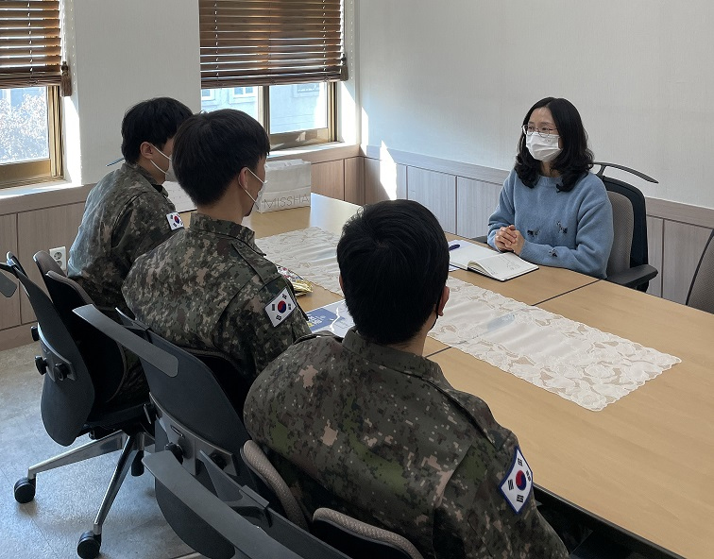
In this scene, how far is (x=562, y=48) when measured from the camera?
4016 mm

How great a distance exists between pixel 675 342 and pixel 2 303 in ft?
10.2

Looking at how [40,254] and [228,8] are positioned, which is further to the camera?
[228,8]

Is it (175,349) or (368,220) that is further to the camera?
(175,349)

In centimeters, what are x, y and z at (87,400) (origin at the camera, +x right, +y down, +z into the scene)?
(-74, 33, 219)

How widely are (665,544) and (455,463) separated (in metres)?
0.51

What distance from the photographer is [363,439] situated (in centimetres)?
116

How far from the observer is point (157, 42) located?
411cm

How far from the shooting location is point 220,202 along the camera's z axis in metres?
1.86

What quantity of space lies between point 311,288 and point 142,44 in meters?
2.07

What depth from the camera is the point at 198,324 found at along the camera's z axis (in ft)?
5.58

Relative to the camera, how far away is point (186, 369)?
152 cm

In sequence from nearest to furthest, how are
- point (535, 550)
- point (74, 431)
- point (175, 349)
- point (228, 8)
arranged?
point (535, 550) < point (175, 349) < point (74, 431) < point (228, 8)

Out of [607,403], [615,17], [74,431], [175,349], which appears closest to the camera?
[175,349]

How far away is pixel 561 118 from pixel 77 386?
6.25 feet

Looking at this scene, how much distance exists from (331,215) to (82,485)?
1.55 meters

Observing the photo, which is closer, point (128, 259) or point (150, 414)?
point (150, 414)

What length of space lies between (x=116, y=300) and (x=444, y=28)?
2924mm

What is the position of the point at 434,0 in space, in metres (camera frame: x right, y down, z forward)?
(0.45, -1.63, 4.68)

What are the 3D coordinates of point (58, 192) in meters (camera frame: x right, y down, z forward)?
(-1.46, -0.43, 3.93)

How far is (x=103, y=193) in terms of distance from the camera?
2512 millimetres

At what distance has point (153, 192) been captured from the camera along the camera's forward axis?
8.12 ft

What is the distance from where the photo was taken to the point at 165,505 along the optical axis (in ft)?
5.58
